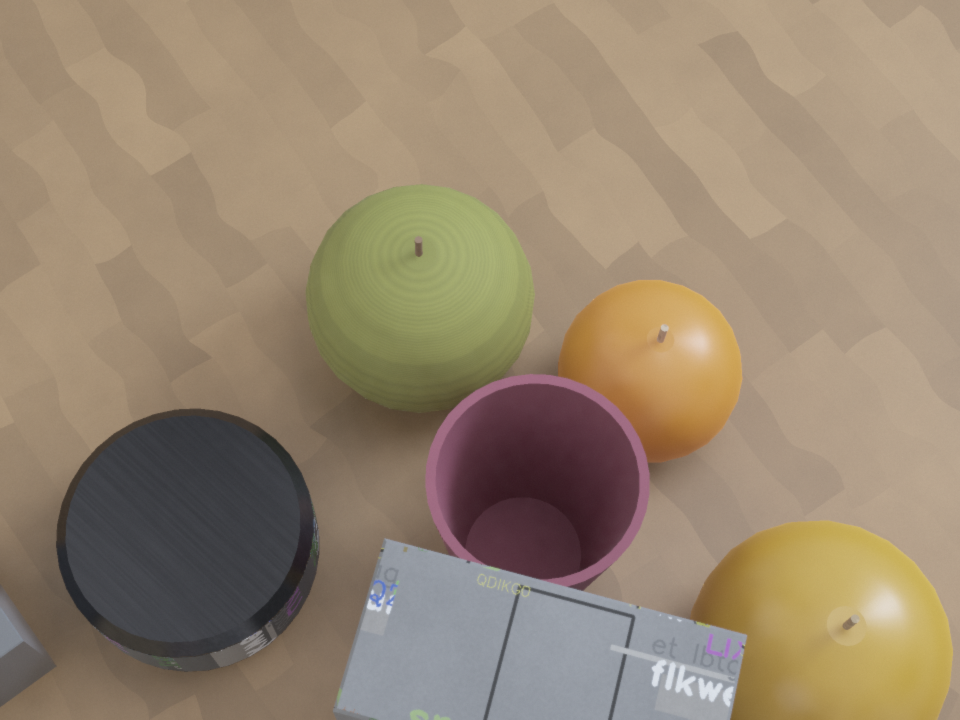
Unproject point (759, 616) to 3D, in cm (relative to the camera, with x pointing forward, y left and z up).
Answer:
(46.1, -8.4, -7.7)

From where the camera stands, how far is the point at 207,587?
0.496 meters

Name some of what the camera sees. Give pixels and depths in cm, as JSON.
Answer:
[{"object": "cup", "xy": [538, 480], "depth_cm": 52.7}]

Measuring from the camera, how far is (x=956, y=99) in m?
0.610

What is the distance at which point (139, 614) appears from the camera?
492mm

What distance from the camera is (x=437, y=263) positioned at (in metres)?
0.498

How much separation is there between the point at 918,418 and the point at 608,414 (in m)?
0.157

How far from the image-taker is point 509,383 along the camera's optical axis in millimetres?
462

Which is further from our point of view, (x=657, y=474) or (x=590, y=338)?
(x=657, y=474)

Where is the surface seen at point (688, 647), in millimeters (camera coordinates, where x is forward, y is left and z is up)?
(349, -48, -66)

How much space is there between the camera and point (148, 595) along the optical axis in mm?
494

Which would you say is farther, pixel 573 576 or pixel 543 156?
pixel 543 156

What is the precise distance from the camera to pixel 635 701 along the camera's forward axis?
34.4cm

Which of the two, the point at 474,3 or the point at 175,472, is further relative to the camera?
the point at 474,3

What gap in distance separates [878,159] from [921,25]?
6.6 centimetres

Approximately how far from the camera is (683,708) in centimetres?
34.4

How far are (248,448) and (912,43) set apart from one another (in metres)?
0.317

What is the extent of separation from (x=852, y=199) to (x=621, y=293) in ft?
0.416
